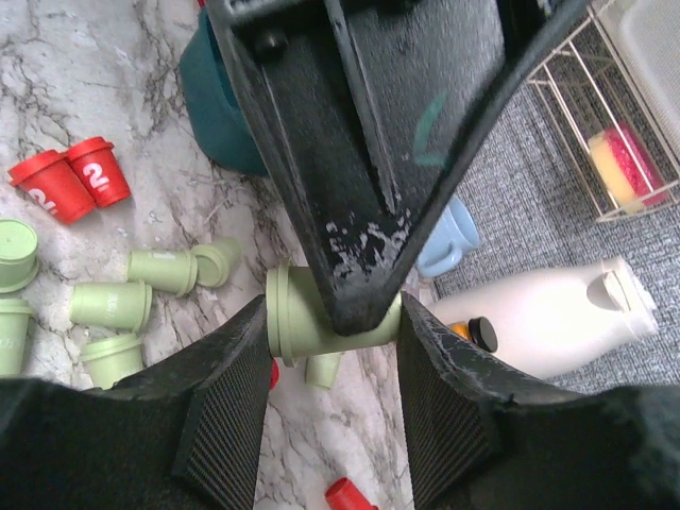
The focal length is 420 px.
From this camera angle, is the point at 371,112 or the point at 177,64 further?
the point at 177,64

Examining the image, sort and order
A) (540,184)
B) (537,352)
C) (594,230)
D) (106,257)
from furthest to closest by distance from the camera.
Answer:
(540,184)
(594,230)
(537,352)
(106,257)

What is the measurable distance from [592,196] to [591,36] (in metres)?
0.218

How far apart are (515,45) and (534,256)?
59.2 centimetres

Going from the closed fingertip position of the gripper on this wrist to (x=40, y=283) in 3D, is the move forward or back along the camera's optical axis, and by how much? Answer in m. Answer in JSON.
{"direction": "forward", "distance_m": 0.107}

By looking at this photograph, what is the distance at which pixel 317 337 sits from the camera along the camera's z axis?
12.8cm

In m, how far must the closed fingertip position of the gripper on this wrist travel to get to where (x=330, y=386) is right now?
0.245

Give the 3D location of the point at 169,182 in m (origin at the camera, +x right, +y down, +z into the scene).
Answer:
(-0.148, -0.064, 0.355)

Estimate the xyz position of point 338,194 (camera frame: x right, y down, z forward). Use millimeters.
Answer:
(-1, -15, 99)

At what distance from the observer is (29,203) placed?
268mm

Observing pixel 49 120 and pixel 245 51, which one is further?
pixel 49 120

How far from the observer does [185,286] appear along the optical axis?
0.977 feet

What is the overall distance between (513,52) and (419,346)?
0.227 feet

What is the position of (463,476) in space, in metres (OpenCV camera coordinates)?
(0.021, 0.038, 0.071)

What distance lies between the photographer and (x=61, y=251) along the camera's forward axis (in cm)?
27.1

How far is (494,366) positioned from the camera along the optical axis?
8.6cm

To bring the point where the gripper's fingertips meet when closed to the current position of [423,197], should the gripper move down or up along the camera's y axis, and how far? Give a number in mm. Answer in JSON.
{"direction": "up", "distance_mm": 32}

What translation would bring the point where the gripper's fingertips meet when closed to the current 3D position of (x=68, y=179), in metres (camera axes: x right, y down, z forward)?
(-0.169, -0.068, 0.115)

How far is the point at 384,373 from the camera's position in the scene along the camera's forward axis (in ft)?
1.560

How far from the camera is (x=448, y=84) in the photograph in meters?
0.090

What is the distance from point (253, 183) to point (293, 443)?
253 mm

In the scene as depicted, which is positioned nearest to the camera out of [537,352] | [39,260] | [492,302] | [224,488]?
[224,488]

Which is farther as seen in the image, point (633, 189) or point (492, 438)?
point (633, 189)

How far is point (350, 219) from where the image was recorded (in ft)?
0.330

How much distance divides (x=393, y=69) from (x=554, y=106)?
0.614 m

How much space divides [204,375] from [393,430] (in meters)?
0.414

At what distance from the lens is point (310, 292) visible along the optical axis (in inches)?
5.06
